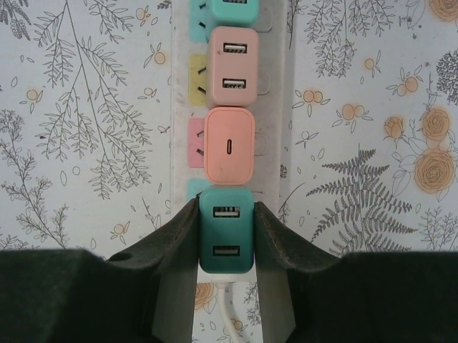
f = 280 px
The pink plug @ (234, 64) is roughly 3 cm across.
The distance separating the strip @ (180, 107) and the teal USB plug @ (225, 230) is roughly 11 cm.
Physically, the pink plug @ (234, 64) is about 4 cm in length.
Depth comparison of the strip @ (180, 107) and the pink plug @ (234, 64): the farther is the strip.
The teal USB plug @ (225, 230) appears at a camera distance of 14 cm.
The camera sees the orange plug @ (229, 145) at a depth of 15 cm.
